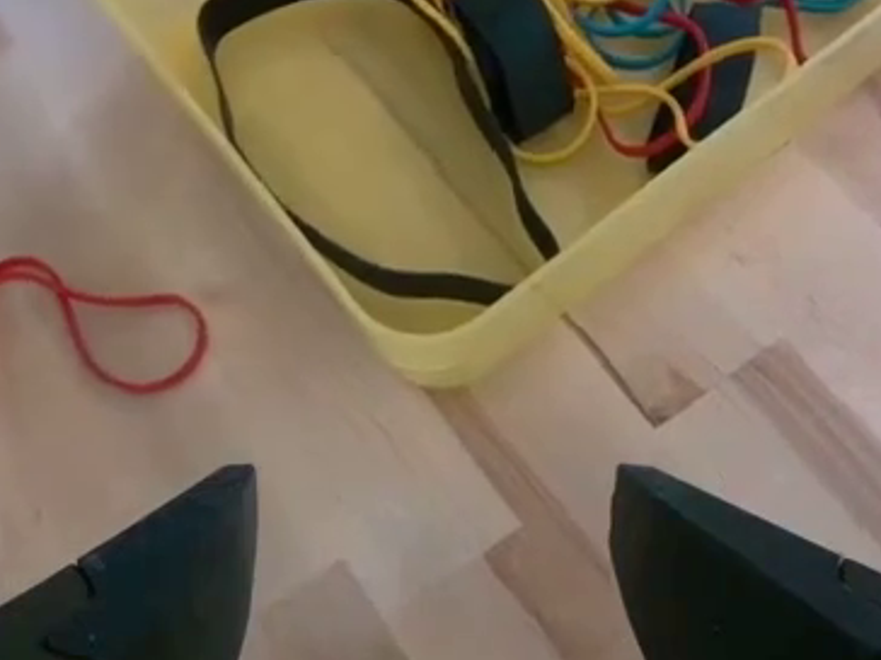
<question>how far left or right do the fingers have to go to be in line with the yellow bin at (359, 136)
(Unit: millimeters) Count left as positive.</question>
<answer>15</answer>
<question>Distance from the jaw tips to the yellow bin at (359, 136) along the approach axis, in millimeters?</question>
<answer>162</answer>
